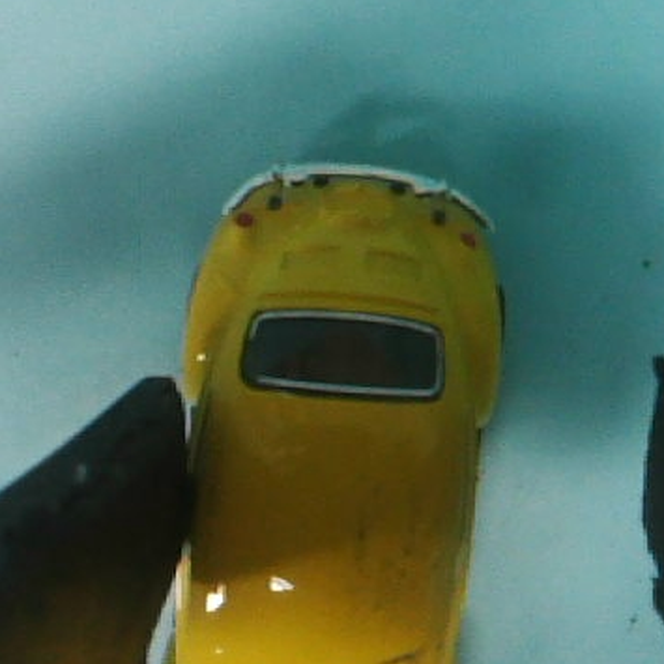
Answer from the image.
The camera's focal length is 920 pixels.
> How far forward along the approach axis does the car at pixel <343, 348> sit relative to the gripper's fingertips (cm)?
0.7cm.
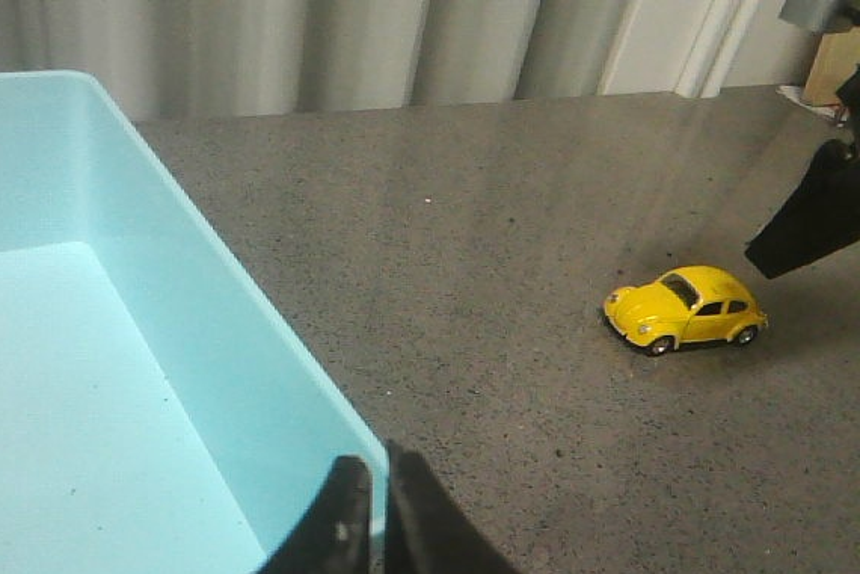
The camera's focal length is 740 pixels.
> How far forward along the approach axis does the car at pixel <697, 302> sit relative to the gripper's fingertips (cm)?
33.7cm.
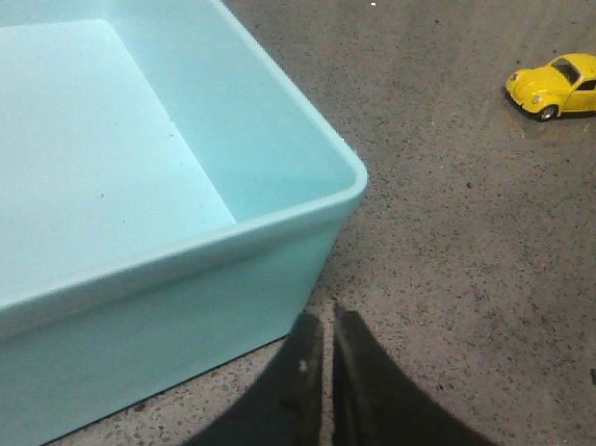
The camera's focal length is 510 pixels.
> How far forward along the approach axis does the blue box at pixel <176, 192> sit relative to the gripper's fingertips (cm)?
17.7cm.
